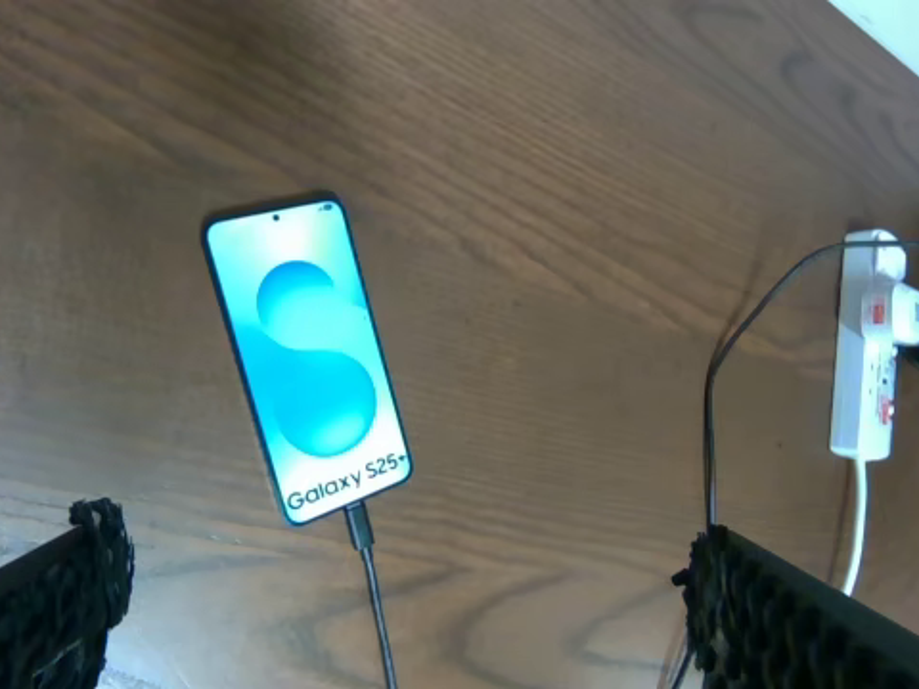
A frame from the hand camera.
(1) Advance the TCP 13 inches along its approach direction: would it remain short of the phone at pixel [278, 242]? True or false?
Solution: false
